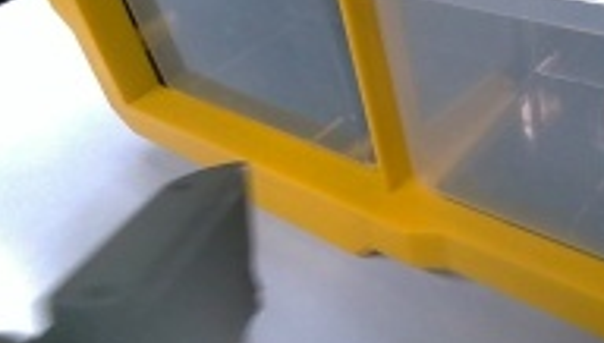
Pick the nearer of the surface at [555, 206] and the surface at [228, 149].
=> The surface at [555, 206], I think.
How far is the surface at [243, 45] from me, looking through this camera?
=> 213mm.
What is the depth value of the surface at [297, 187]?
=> Maybe 207mm.
